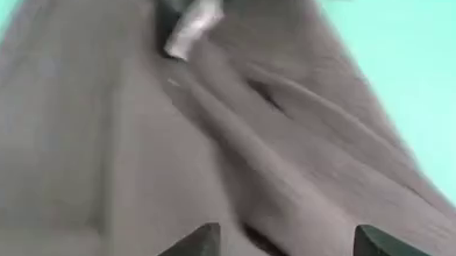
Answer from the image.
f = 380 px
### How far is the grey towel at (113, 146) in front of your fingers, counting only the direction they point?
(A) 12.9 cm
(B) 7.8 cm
A

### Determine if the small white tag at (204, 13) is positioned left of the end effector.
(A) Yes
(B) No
A

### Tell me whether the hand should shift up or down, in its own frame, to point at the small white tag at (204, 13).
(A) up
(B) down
A

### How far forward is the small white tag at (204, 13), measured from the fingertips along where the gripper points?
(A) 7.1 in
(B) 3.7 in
A

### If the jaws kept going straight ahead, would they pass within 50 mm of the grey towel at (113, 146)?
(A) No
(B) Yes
A

